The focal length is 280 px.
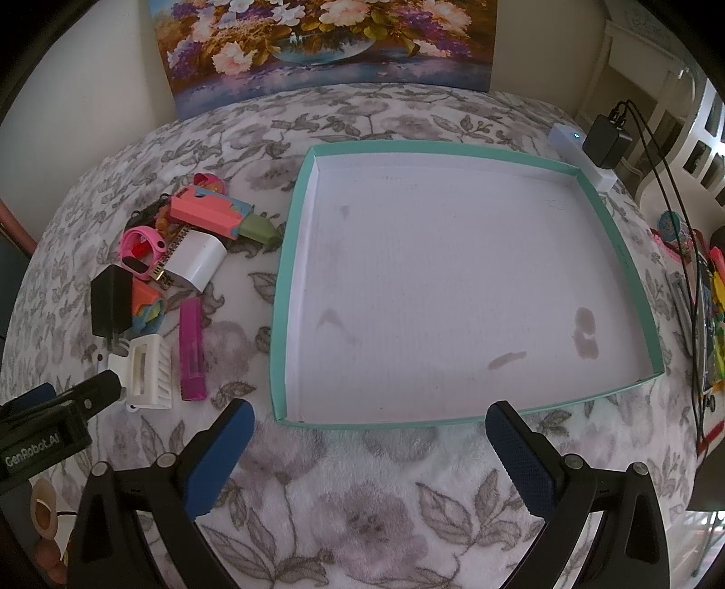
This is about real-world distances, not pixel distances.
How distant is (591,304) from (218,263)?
12.41 inches

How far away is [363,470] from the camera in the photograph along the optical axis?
5.85 inches

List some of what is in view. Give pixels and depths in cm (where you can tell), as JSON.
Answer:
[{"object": "flower painting", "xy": [326, 41]}, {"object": "grey floral blanket", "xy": [362, 498], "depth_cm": 14.1}, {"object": "shallow tray", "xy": [290, 290], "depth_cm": 17.1}]

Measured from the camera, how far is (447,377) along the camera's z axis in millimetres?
166

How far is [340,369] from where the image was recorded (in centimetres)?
17.2

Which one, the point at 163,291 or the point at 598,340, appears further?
the point at 163,291

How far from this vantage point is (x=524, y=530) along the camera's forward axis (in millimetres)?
122

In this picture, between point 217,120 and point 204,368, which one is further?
point 217,120

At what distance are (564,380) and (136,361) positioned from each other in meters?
0.311

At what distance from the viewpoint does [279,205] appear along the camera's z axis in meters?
0.231

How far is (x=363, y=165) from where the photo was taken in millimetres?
238

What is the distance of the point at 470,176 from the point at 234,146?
0.292 metres

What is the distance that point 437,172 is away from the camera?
0.773 ft

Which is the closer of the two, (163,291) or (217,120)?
(163,291)

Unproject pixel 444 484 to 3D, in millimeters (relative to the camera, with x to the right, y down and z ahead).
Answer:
(46, 100, 142)

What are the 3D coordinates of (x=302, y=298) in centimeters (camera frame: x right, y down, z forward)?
(-4.6, -1.4, 19.0)

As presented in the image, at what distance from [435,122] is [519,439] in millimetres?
356

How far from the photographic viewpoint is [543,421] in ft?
0.497
